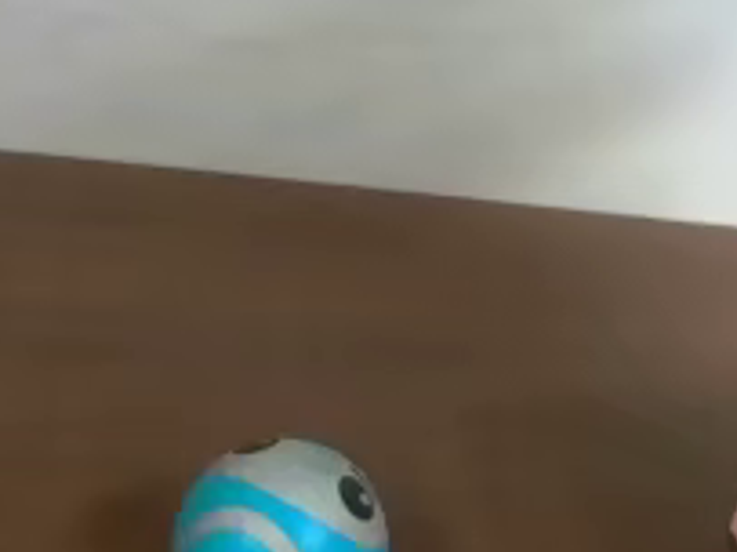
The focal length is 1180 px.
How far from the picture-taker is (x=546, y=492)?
1.350 feet

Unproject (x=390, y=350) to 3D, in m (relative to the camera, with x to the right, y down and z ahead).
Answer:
(0.009, 0.031, 0.484)

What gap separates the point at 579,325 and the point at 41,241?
242mm

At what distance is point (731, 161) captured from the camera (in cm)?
64.2

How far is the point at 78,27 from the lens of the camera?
58.4cm

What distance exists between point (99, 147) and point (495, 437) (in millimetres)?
285

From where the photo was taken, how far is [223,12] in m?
0.587

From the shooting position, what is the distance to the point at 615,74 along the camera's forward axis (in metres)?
0.616

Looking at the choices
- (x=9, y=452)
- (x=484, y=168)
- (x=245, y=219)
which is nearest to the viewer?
(x=9, y=452)

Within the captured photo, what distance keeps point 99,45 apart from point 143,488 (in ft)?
0.925

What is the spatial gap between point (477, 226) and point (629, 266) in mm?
79

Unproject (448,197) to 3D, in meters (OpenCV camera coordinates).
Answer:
(0.043, -0.041, 0.634)

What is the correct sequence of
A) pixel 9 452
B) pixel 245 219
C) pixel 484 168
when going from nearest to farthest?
pixel 9 452
pixel 245 219
pixel 484 168

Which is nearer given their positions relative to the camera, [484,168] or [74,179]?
[74,179]

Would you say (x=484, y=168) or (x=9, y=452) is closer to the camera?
(x=9, y=452)

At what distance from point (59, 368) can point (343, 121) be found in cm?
23.5

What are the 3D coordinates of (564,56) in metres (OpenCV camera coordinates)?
(0.100, -0.111, 0.609)

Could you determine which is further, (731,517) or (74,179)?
(74,179)

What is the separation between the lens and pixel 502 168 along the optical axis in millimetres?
635

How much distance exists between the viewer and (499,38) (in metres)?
0.602

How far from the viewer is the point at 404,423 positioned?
437 mm

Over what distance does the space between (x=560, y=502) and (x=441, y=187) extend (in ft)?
0.869

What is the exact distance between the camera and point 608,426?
456 mm
